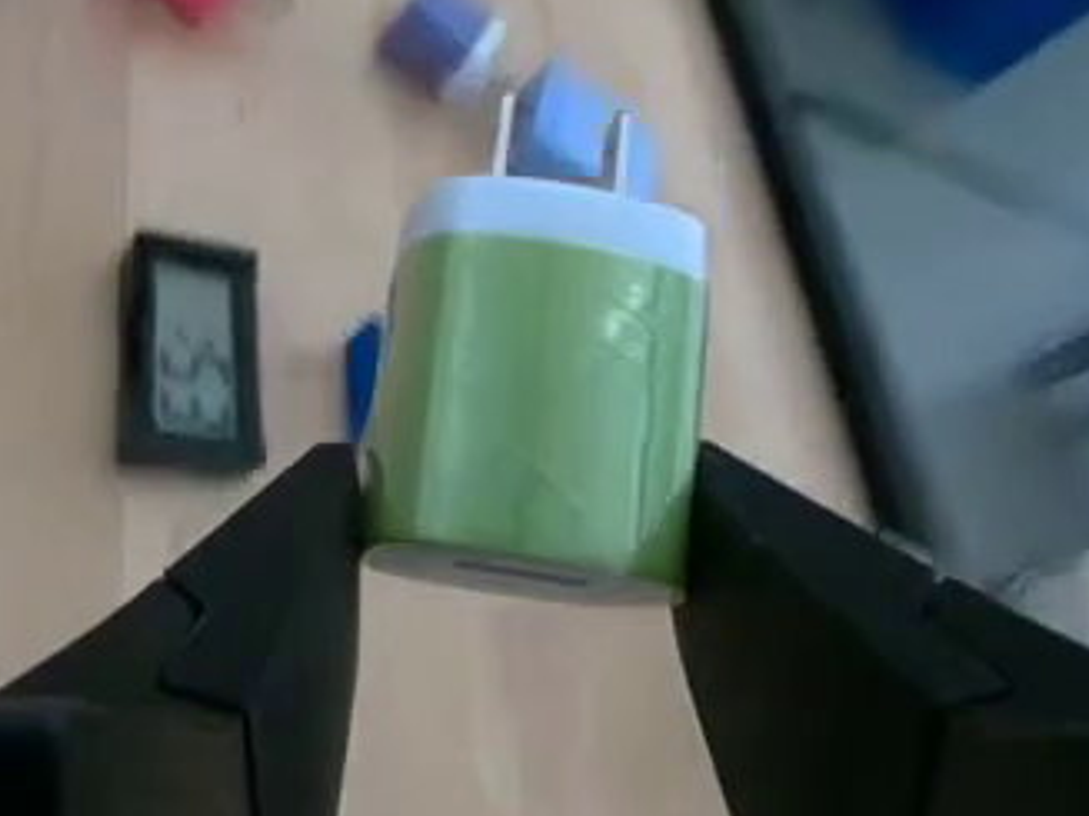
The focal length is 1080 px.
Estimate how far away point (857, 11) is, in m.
2.890
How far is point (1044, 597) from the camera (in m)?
0.290
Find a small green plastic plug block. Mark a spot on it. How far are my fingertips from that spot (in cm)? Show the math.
Where the fingertips would meet: at (511, 481), depth ≈ 10.9 cm
Small green plastic plug block: at (537, 378), depth ≈ 8.6 cm
Forward = object depth − fingertip depth = 8.6 − 10.9 = -2.3 cm
Right of the fingertips ≈ 0.0 cm
Down from the fingertips ≈ -1.2 cm
Distance = √(forward² + right² + down²) = √((-2.3)² + 0.0² + (-1.2)²) = 2.6 cm
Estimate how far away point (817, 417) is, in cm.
43.4
